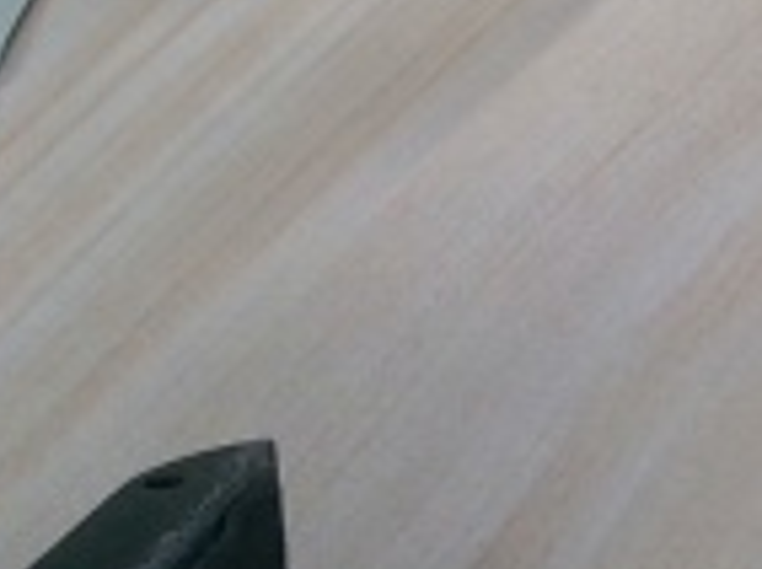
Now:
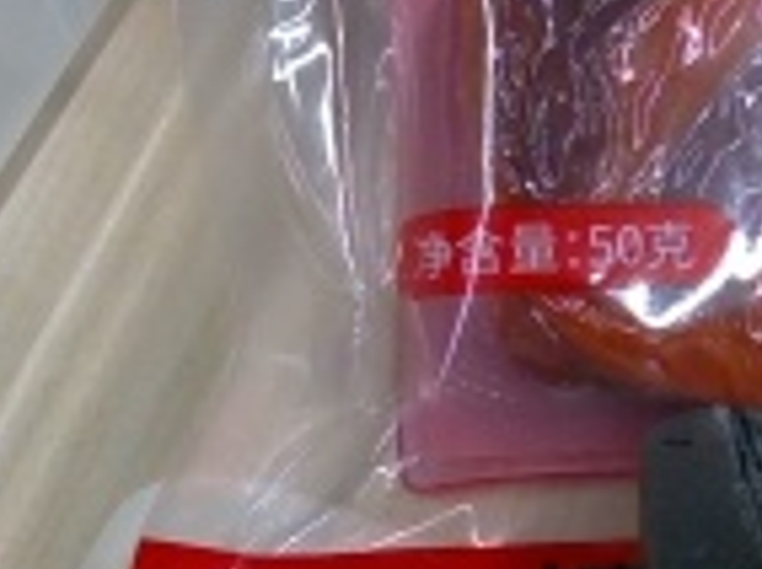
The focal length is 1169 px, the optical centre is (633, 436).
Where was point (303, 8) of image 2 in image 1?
out of view
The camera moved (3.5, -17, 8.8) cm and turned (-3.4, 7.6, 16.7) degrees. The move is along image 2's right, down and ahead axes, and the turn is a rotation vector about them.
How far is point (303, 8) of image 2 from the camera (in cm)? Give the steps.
Same point in image 1: out of view, so can't triangulate
Estimated depth ≈ 13.1 cm
